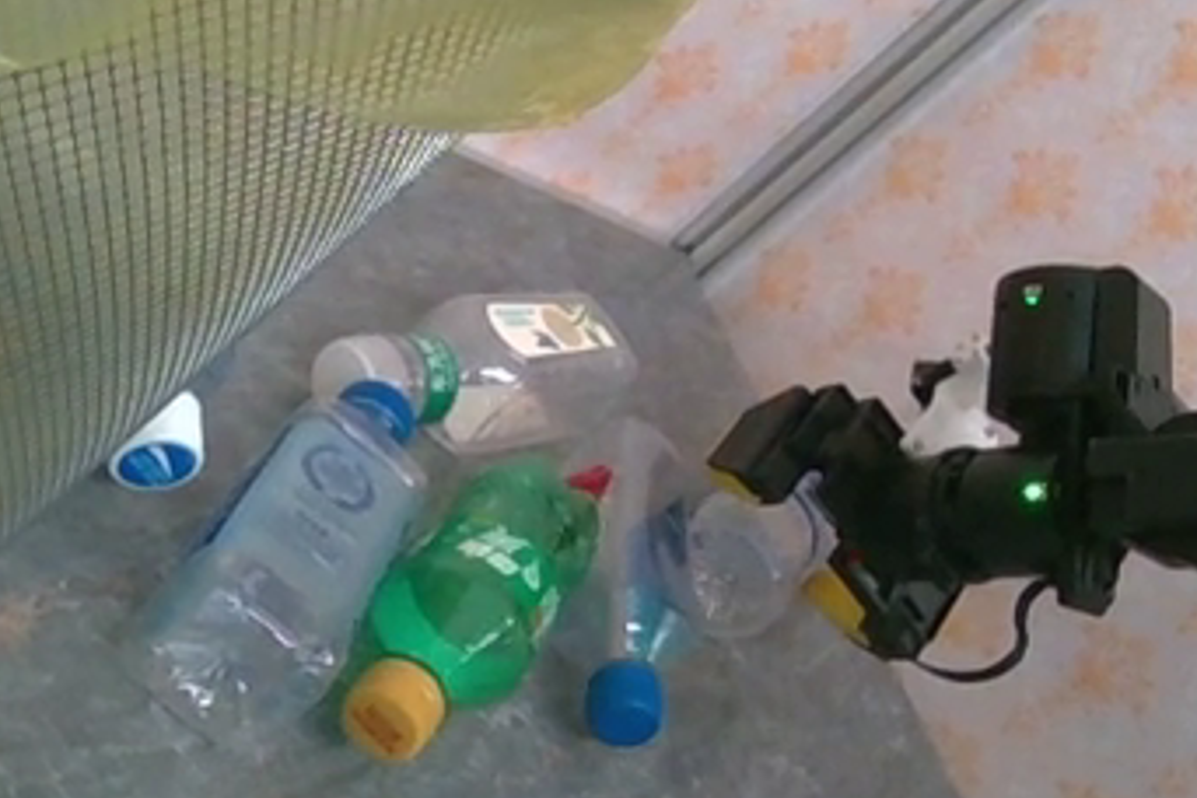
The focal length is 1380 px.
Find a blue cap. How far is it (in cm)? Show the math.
Pixel: (624, 705)
Edges: (624, 659), (624, 747)
Span in the image = 747 - 659 = 88 px
Physical span ≈ 3.4 cm
Distance from the camera = focal length × physical span / span in the image = 1380 × 3.4 / 88 = 53.3 cm
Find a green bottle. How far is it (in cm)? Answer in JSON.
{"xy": [463, 610], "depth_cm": 47.7}
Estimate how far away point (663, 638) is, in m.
0.568
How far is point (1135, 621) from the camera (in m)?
0.803
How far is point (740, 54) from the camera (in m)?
0.905
